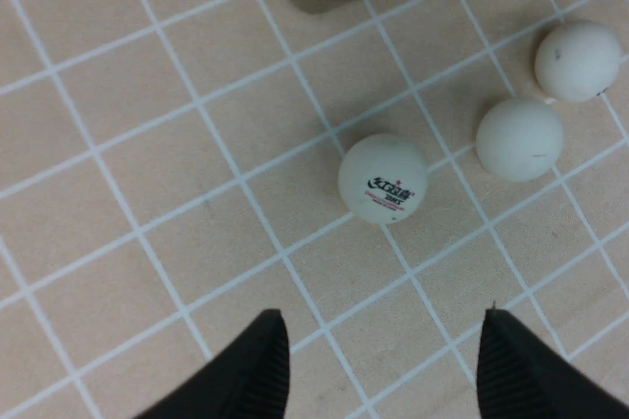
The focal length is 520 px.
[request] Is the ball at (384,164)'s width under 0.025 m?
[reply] No.
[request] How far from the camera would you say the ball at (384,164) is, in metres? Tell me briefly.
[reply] 0.211 m from the camera.
